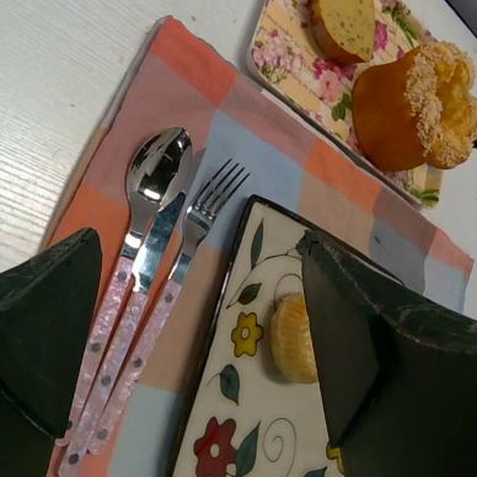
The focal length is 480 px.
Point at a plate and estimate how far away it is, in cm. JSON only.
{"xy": [246, 403], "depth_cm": 35.5}
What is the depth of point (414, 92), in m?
0.429
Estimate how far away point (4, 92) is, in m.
0.287
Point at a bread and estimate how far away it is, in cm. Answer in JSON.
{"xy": [288, 337], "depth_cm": 35.5}
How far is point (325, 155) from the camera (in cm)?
44.9
